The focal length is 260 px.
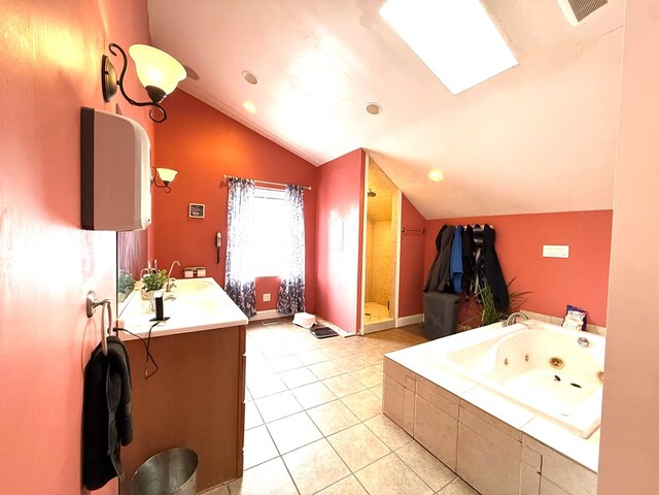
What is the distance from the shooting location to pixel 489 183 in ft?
9.11

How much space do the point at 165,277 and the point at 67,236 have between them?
57.0 inches

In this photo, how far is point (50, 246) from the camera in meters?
0.58

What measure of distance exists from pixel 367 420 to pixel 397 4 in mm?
2797

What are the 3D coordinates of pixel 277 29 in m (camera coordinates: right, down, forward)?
(-0.41, -1.70, 2.07)

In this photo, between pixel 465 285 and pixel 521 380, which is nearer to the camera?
pixel 521 380

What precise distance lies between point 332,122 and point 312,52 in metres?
0.89

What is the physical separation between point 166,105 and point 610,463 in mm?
4465

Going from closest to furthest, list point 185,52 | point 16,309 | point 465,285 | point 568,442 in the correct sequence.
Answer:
point 16,309
point 568,442
point 185,52
point 465,285

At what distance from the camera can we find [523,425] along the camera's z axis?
1314 mm

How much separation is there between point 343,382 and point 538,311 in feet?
7.28

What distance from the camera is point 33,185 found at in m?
0.51

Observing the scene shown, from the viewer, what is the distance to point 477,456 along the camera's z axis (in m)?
1.43

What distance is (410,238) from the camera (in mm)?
3967

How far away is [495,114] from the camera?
6.84 ft

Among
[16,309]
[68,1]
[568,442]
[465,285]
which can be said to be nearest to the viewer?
[16,309]

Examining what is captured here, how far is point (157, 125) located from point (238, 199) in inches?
50.2

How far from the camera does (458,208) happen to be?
343 cm

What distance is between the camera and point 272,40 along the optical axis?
86.1 inches

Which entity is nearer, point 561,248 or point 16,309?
point 16,309

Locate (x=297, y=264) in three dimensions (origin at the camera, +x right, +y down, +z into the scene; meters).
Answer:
(-0.51, 0.26, 4.13)

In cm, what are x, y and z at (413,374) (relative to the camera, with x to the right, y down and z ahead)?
(57, 87, 181)

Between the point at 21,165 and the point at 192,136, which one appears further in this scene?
the point at 192,136
